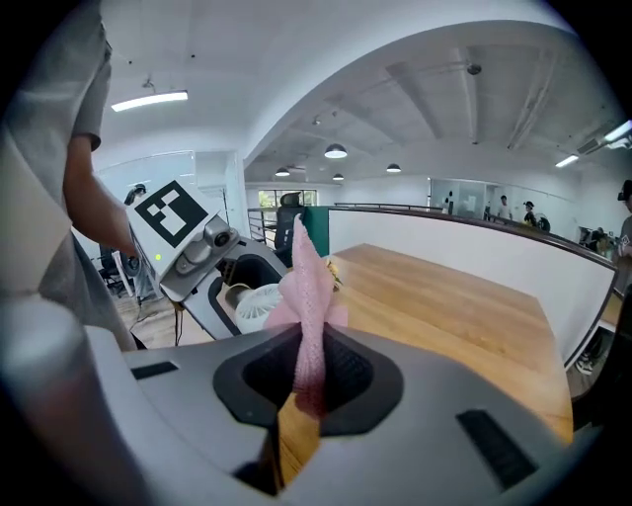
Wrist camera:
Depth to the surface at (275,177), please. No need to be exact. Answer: around 193 inches
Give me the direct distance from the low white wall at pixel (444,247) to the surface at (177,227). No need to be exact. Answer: around 36 inches
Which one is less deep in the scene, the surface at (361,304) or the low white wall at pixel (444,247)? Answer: the surface at (361,304)
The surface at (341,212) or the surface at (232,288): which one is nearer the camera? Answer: the surface at (232,288)
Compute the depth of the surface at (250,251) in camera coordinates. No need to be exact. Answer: around 7 inches
